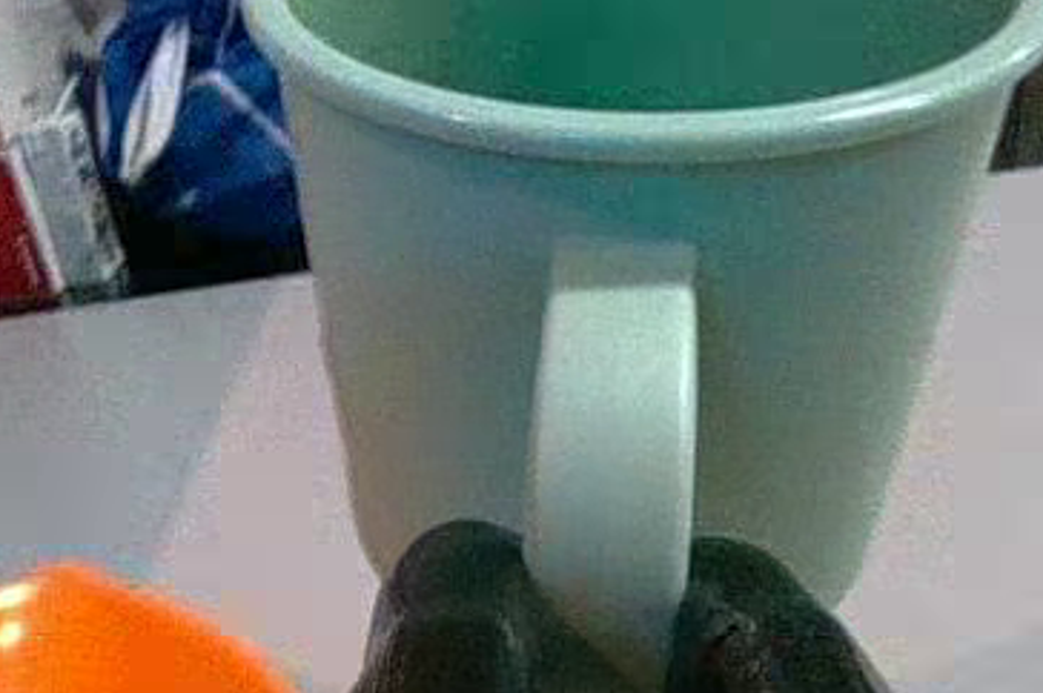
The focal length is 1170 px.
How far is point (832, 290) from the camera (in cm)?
10.1
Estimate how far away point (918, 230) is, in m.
0.104
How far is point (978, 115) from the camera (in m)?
0.100
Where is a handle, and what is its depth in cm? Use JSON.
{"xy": [620, 333], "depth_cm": 8.7}
